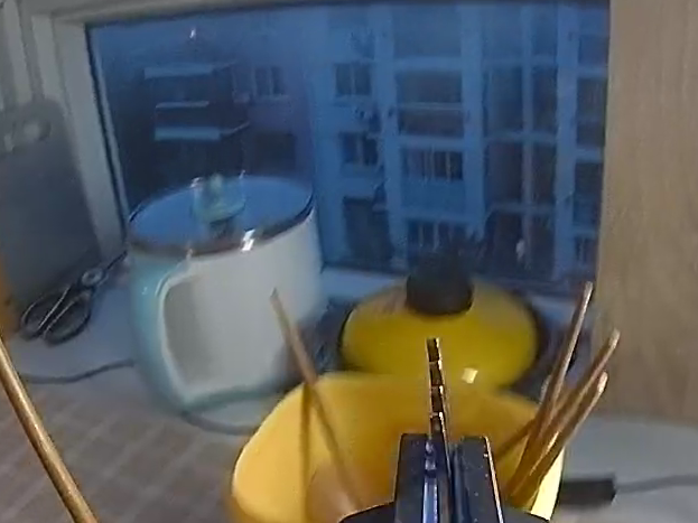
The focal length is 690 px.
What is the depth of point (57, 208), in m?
0.742
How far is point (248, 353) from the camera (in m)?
0.561
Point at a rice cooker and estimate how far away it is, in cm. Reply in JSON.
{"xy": [210, 248], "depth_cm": 52.0}
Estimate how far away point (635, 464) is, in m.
0.493
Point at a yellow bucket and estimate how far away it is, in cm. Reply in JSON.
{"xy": [371, 410], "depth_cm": 36.8}
